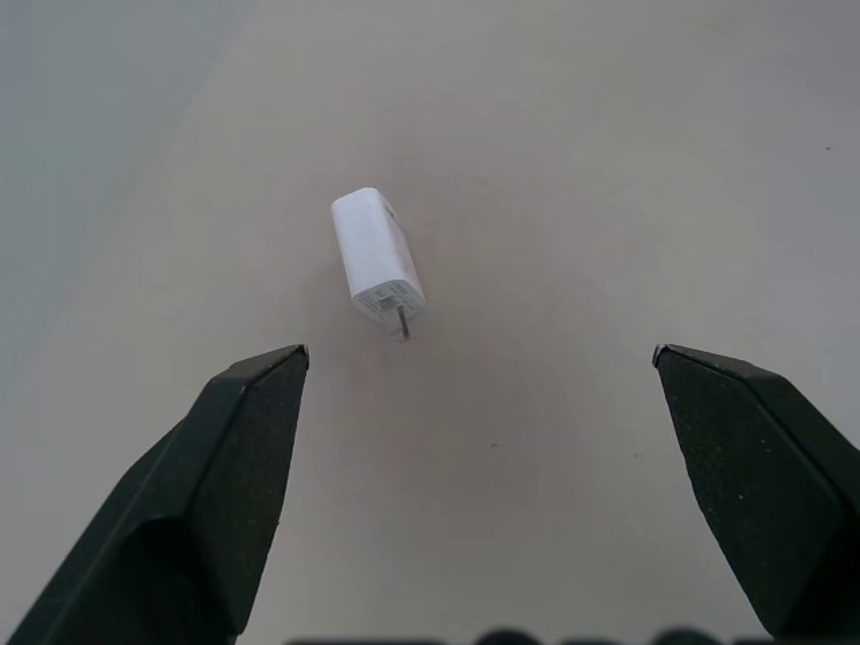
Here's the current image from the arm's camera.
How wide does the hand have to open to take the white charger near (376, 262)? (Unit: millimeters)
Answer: approximately 25 mm
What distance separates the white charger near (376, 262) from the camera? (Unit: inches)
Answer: approximately 7.1 in
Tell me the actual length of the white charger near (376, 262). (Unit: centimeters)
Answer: approximately 5.4 cm
